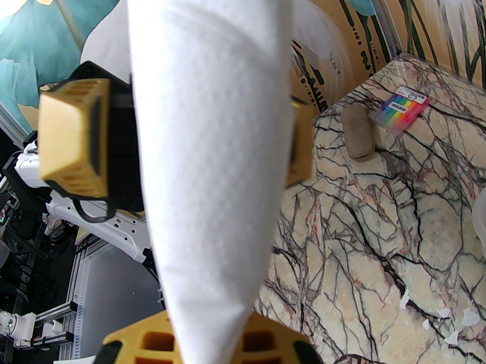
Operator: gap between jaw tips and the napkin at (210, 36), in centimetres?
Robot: 8.4 centimetres.
